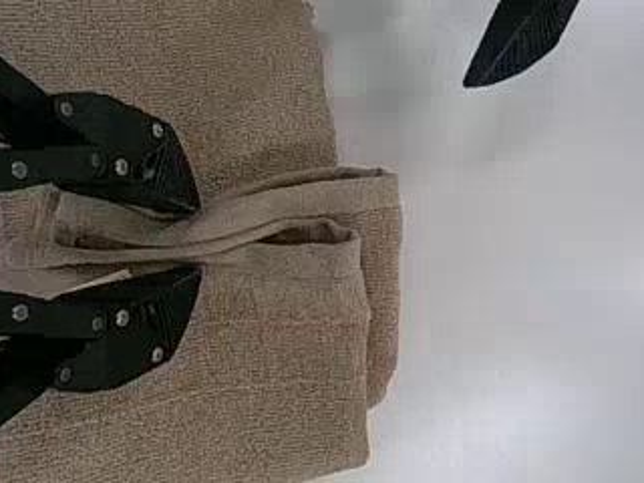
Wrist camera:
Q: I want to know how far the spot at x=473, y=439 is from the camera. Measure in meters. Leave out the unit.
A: 0.296
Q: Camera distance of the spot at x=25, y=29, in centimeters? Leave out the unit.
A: 19.4
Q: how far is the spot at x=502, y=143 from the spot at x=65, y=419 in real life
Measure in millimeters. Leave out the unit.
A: 306
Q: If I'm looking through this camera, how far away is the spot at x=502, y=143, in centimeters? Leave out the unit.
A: 31.0
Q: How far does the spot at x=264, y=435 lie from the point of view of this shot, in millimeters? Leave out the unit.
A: 219
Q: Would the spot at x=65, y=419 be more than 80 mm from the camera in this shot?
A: yes
